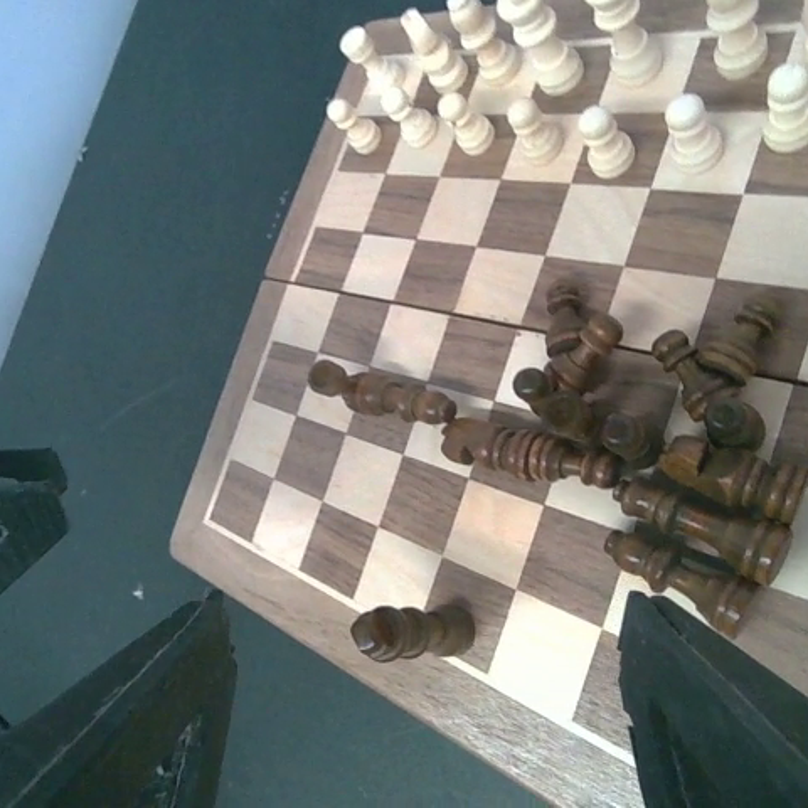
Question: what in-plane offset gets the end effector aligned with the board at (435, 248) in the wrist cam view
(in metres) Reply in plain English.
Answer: 0.005 m right and 0.011 m up in the gripper's own frame.

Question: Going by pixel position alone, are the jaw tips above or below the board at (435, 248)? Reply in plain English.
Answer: In the image, the jaw tips are below the board at (435, 248).

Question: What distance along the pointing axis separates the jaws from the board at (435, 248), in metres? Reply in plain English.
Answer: Roughly 0.204 m ahead of the tips.

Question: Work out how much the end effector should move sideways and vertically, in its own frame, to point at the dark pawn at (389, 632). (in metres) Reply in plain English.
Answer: The sideways and vertical offset from the gripper's axis to the dark pawn at (389, 632) is 0.009 m left and 0.073 m down.

